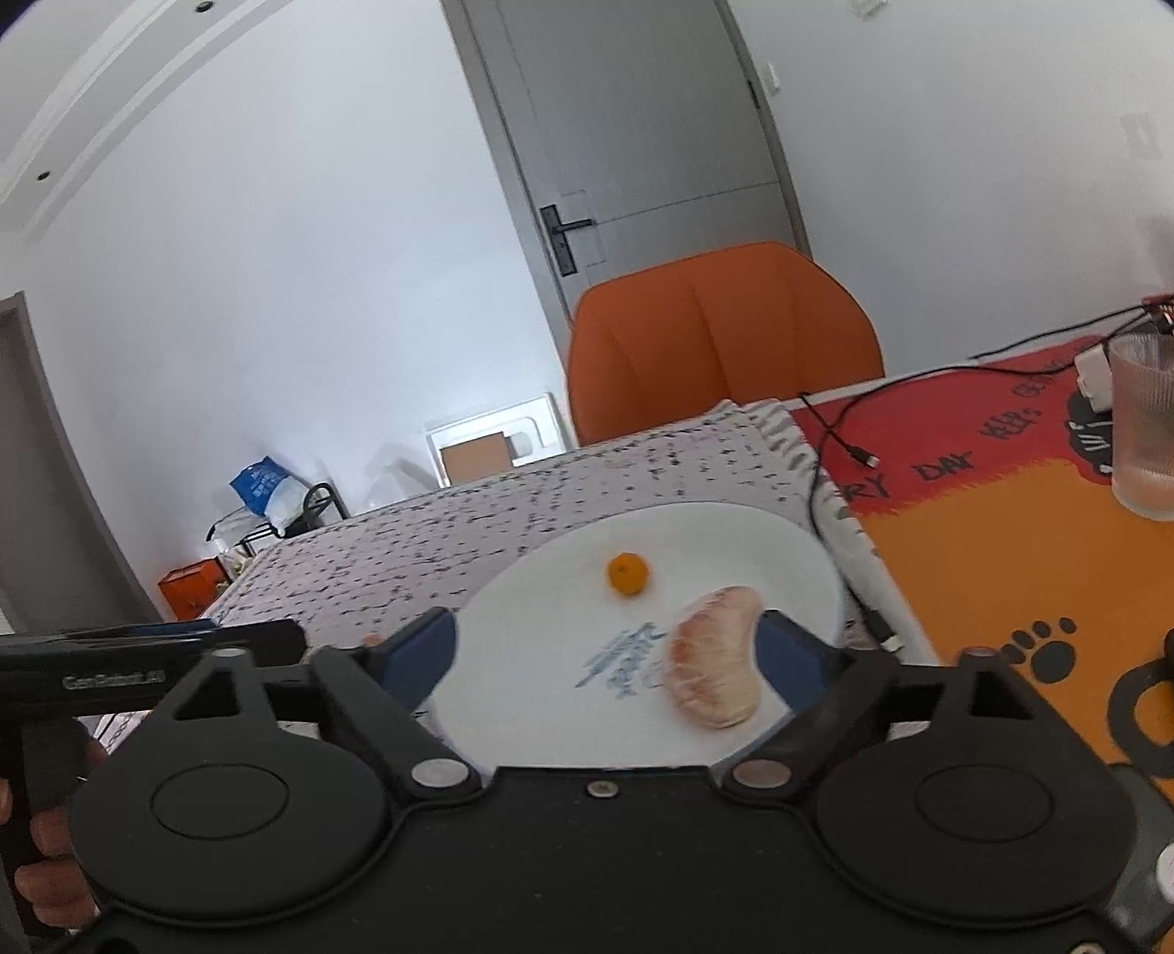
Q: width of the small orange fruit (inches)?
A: roughly 1.0 inches
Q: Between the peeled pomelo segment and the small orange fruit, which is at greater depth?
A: the small orange fruit
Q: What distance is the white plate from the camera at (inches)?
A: roughly 11.3 inches
